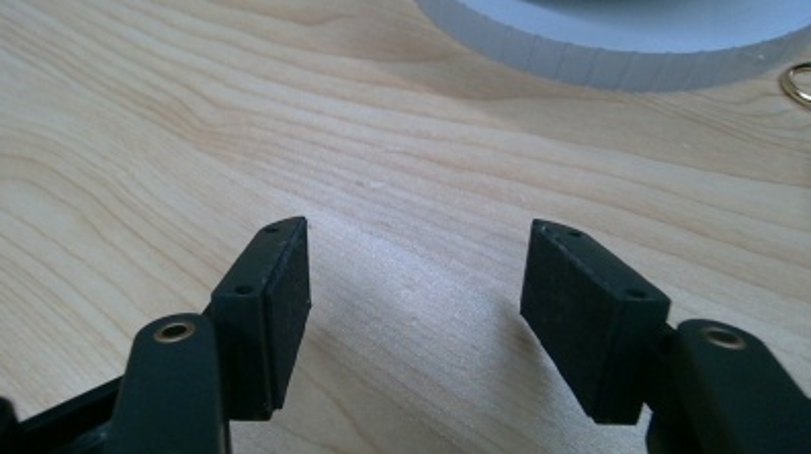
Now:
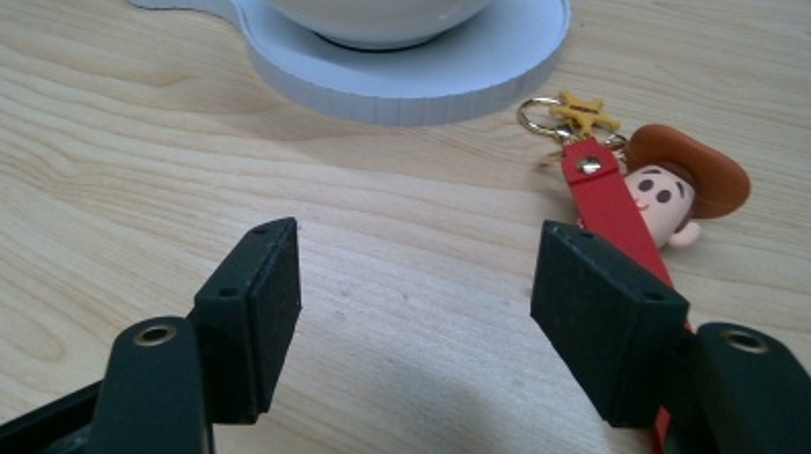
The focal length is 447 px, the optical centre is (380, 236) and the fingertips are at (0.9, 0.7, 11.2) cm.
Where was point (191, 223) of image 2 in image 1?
[360, 194]
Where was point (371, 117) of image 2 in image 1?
[581, 75]
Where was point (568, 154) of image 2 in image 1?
out of view
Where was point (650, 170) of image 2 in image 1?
out of view
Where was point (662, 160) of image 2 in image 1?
out of view
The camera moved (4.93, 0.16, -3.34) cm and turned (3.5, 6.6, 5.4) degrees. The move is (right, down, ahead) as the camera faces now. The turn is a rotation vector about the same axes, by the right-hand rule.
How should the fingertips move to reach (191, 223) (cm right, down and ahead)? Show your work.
Match in image 1: (360, 194)
Lens distortion: small
Corrected for the turn = (360, 194) rotated by (-3.5, -6.6, -5.4) degrees = (306, 226)
Disparity in x = 306 - 191 = 115 px
Pixels from centre = 306 - 380 = -74 px
Depth = (focal length · move right - pixels from centre · move ahead) / disparity = (447 · 4.93 - (-74) · (-3.34)) / 115 = (2203.71 - 247.16) / 115 = 1956.55 / 115 = 17.0 cm
Right of the camera = (x - centre x) · depth / focal length = (191 - 380) · 17.0 / 447 = -7.2 cm
Down from the camera = (y - centre y) · depth / focal length = (223 - 236) · 17.0 / 447 = -0.5 cm
From the fingertips = (right, down, depth) - fingertips = (-7.2, -0.5, 17.0) - (0.9, 0.7, 11.2) = (-8.1, -1.2, 5.8) cm
Would closing now pinch that exact spot? no
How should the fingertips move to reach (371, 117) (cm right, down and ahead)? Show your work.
Match in image 1: (581, 75)
Lens distortion: small
Corrected for the turn = (581, 75) rotated by (-3.5, -6.6, -5.4) degrees = (505, 96)
Disparity in x = 505 - 371 = 134 px
Pixels from centre = 505 - 380 = 125 px
Depth = (focal length · move right - pixels from centre · move ahead) / disparity = (447 · 4.93 - 125 · (-3.34)) / 134 = (2203.71 - (-417.5)) / 134 = 2621.21 / 134 = 19.6 cm
Right of the camera = (x - centre x) · depth / focal length = (371 - 380) · 19.6 / 447 = -0.4 cm
Down from the camera = (y - centre y) · depth / focal length = (117 - 236) · 19.6 / 447 = -5.2 cm
From the fingertips = (right, down, depth) - fingertips = (-0.4, -5.2, 19.6) - (0.9, 0.7, 11.2) = (-1.3, -5.9, 8.4) cm
Would closing now pinch that exact spot? no
